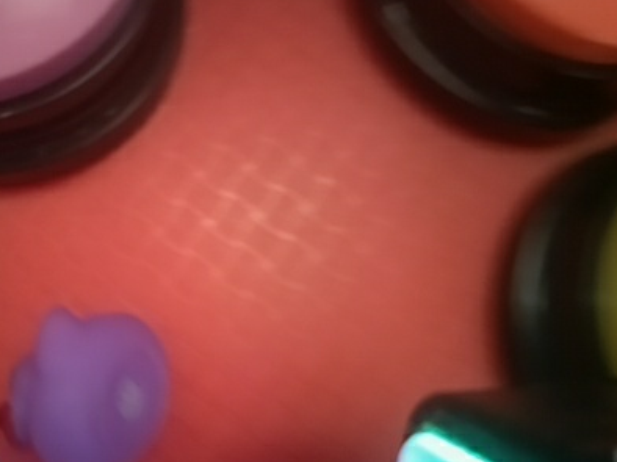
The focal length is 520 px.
| the point at column 259, row 227 depth value (centimeters) | 11.9 |
| camera depth of the point at column 429, row 263 (centimeters) | 12.8 |
| depth at the point at column 111, row 453 (centimeters) | 8.6 |
| depth at the point at column 389, row 32 (centimeters) | 13.0 |
| the point at column 340, row 267 observed depth (centimeters) | 12.2 |
